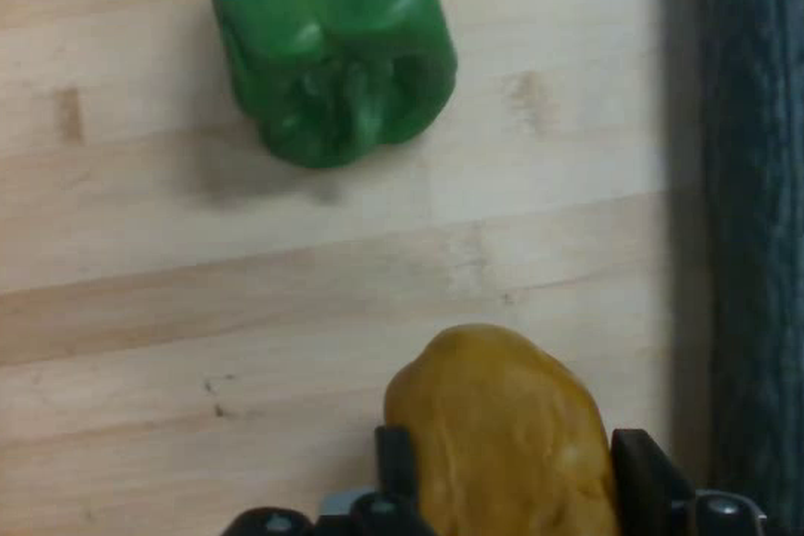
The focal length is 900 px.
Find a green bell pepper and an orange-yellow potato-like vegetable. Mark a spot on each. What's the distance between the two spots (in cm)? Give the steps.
Green bell pepper: pixel (333, 46), depth ≈ 23.9 cm
Orange-yellow potato-like vegetable: pixel (519, 455), depth ≈ 17.0 cm
Offset in the image plane ≈ 10.4 cm
Depth offset = 23.9 - 17.0 = 6.9 cm
Straight-line distance = √(offset in the image plane² + depth offset²) = √(10.4² + 6.9²) = 12.5 cm
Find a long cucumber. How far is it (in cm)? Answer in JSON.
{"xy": [764, 224], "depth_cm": 24.2}
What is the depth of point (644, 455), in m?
0.17
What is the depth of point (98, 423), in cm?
27.9
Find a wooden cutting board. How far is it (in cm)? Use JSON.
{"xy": [155, 328], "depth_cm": 28.5}
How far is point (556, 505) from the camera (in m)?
0.16
